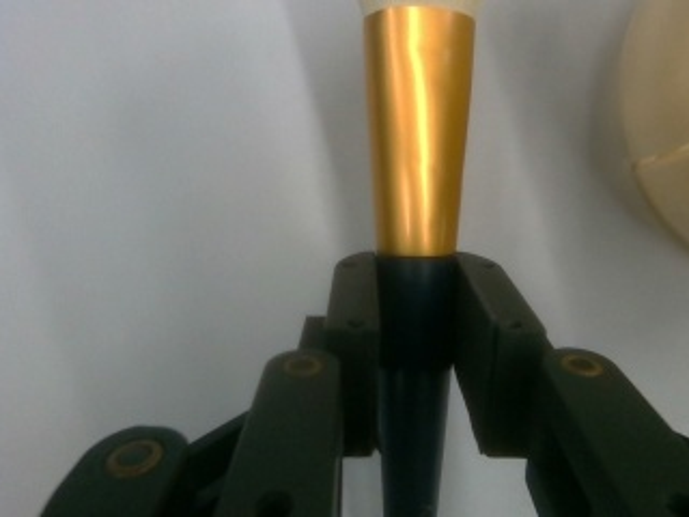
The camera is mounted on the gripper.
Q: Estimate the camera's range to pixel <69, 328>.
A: 13.8 centimeters.
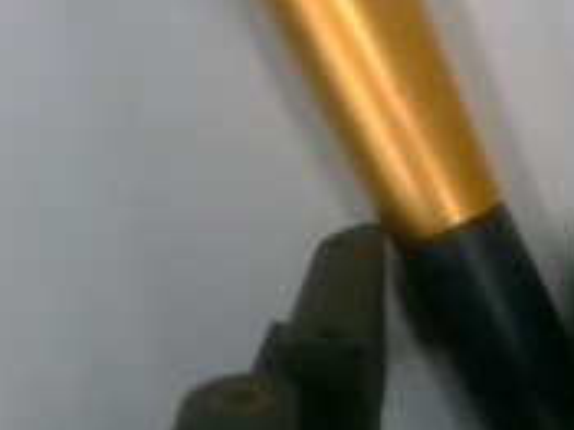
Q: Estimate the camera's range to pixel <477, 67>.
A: 10.9 centimeters.
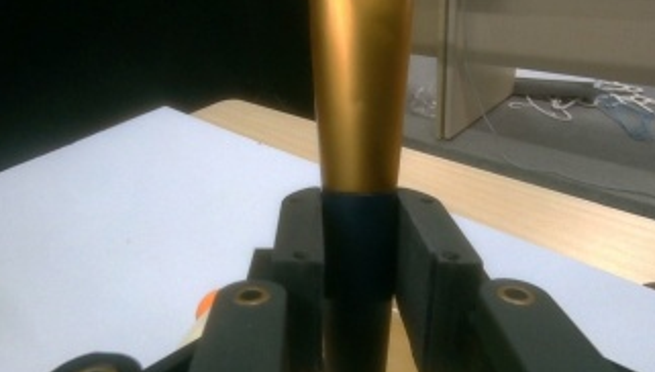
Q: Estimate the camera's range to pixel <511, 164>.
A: 171.4 centimeters.
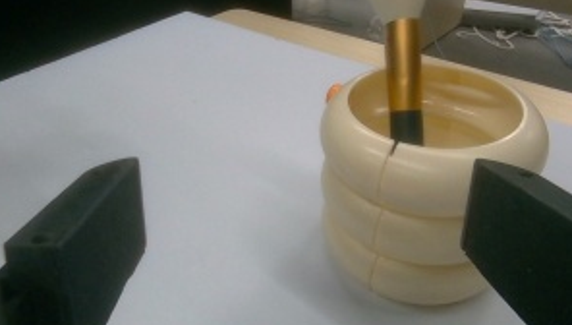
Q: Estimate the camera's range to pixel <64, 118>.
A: 40.5 centimeters.
